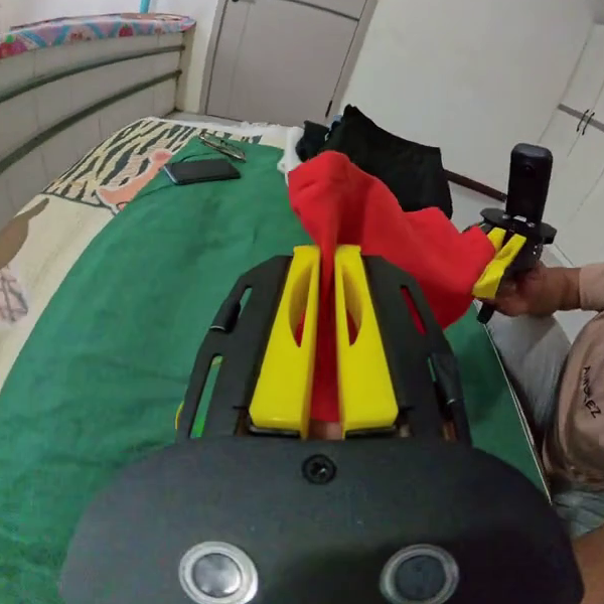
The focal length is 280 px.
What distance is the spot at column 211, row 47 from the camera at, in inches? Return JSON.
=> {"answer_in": 56.9}
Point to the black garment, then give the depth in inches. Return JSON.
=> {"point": [391, 158], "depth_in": 25.2}
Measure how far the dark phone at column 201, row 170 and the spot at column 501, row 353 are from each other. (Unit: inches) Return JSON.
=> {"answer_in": 28.5}
